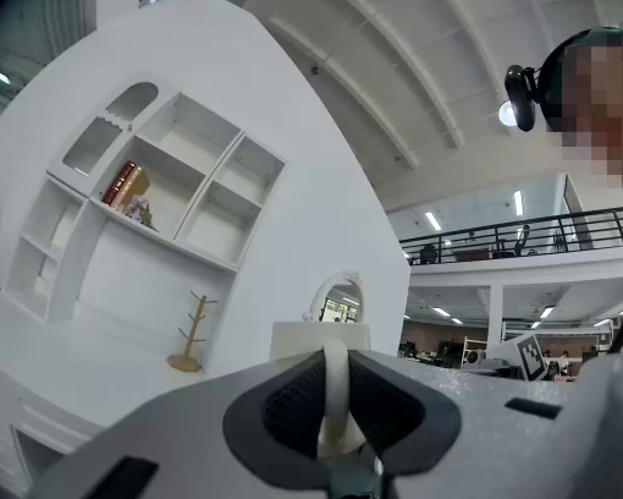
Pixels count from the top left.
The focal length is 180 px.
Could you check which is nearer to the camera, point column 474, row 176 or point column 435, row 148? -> point column 474, row 176
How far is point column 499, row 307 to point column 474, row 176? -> around 3.38 m
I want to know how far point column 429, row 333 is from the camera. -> around 6.38 m
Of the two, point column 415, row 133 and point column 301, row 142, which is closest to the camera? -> point column 301, row 142
